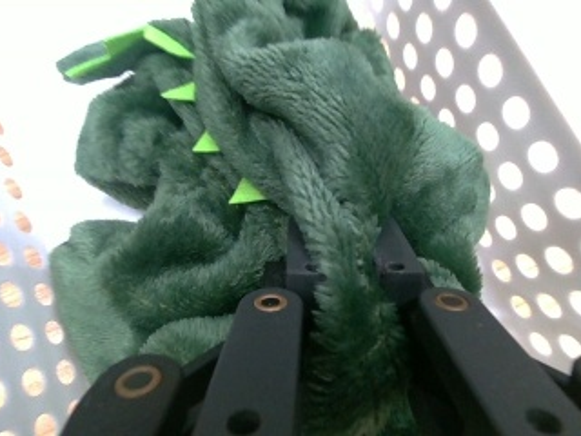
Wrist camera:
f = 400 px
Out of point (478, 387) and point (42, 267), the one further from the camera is point (42, 267).
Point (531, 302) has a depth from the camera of 5.2 inches.
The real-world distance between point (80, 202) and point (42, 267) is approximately 1.2 inches.
